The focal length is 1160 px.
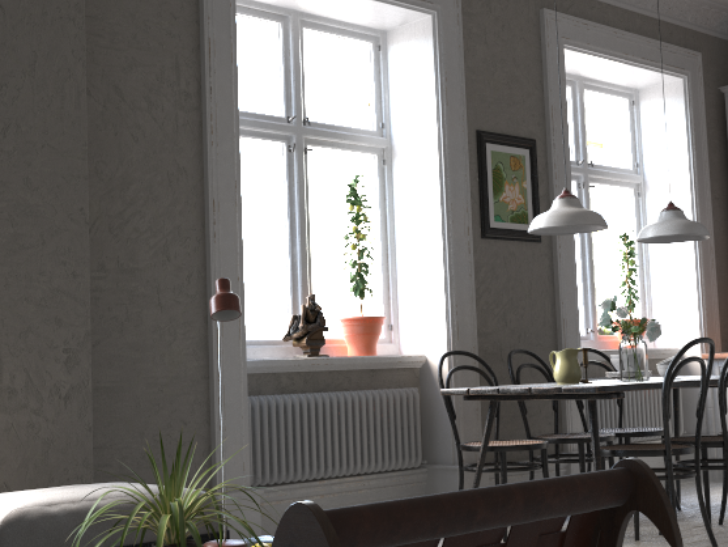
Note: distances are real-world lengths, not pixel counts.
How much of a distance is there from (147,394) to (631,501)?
3.83m

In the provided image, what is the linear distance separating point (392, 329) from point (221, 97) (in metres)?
1.82

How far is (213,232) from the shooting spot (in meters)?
5.22

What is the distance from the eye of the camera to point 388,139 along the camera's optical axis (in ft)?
21.6

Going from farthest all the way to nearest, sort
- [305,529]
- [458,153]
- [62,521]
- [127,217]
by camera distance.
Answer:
[458,153]
[127,217]
[62,521]
[305,529]

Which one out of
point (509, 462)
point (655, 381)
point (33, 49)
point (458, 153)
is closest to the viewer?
point (33, 49)

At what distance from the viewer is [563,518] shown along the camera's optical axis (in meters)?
1.32

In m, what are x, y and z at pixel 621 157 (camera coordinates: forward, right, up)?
(14.43, 3.20, 1.44)

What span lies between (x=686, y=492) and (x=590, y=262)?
1614 mm

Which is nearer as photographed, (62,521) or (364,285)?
(62,521)

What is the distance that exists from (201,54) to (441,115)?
61.9 inches

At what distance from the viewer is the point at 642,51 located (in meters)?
7.72

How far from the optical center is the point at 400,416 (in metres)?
6.16

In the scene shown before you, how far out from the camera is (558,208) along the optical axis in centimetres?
545

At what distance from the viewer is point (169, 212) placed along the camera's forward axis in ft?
16.7

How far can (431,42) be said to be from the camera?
20.9 feet

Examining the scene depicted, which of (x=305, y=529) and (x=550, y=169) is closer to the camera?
(x=305, y=529)

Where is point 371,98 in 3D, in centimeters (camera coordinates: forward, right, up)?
(662, 4, 100)

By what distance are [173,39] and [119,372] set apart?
1.51m

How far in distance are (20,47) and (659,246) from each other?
201 inches

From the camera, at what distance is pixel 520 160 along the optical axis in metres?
6.79

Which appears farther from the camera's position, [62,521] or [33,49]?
[33,49]

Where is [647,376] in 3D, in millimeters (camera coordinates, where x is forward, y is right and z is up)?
(5506, 1341, -485)
